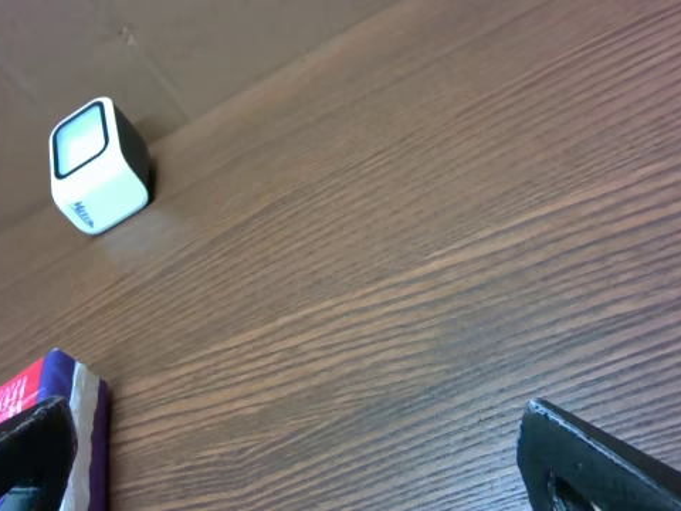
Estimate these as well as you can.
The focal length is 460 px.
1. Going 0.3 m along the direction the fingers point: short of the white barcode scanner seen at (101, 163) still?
yes
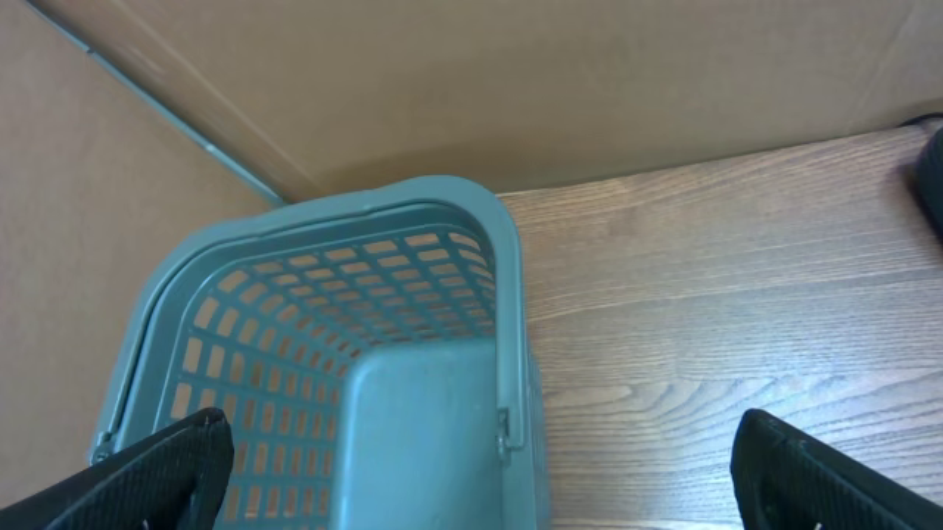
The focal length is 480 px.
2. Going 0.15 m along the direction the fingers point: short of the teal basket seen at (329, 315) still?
yes
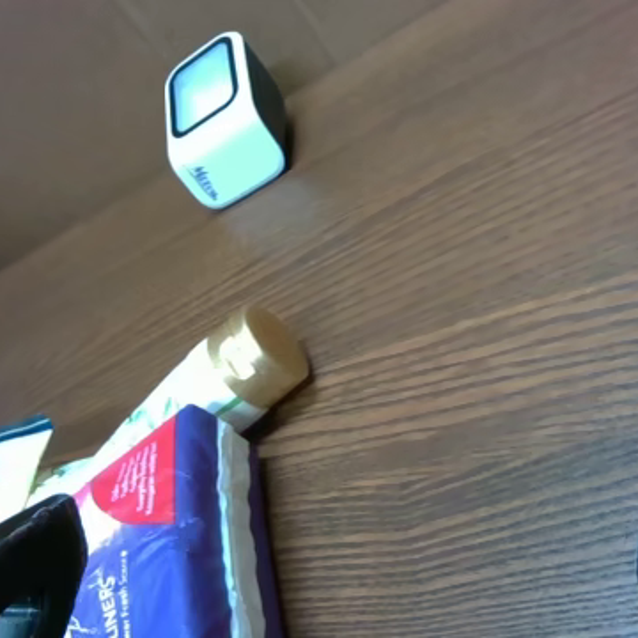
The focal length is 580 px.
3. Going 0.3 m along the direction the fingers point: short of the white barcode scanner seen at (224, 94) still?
yes
